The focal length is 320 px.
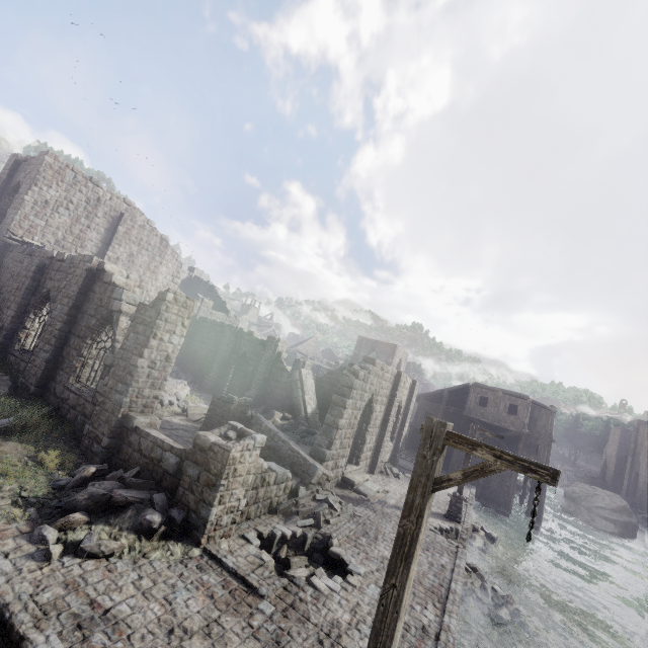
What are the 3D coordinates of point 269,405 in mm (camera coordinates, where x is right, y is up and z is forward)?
(-4172, -6277, 24953)

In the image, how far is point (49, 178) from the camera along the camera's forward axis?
19469 mm

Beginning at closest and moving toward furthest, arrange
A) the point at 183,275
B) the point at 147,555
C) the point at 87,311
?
the point at 147,555, the point at 87,311, the point at 183,275

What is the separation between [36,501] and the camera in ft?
25.0

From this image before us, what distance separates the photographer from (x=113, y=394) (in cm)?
1068

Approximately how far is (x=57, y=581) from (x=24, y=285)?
1525cm

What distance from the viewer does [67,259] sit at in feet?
49.8

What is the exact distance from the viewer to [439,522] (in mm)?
15164

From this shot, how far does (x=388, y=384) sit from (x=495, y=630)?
11342 mm

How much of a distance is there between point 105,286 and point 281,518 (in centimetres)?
1125

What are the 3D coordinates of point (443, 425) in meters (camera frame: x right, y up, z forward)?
(1.59, -1.35, 4.29)

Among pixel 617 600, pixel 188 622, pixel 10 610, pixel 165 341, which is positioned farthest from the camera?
pixel 617 600

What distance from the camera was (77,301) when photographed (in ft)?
44.0

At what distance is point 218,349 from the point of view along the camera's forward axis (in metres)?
28.8

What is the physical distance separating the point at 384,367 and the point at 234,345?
48.4 feet

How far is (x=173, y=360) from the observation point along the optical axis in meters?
11.7

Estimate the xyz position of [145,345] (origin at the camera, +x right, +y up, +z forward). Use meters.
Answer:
(-5.89, -0.72, 10.69)

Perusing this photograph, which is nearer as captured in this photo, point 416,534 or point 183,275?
point 416,534

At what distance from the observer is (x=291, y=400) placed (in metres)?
24.2

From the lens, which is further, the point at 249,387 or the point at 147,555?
the point at 249,387

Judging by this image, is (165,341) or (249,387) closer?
(165,341)

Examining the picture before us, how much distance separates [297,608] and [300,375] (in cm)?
1745

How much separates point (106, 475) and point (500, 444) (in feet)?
99.2
